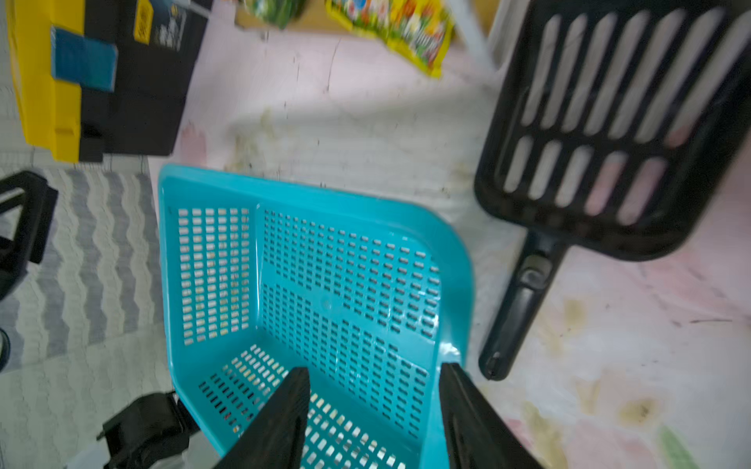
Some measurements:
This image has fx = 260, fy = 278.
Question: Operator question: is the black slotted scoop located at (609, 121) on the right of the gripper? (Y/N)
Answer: Y

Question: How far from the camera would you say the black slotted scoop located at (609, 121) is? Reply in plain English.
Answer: 14.7 centimetres from the camera.

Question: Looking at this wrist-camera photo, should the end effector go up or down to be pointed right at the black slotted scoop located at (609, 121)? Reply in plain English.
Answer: Move up in the image.

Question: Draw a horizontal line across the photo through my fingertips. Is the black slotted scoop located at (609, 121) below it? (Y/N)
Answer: N.

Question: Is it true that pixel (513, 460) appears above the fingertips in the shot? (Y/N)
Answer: N.

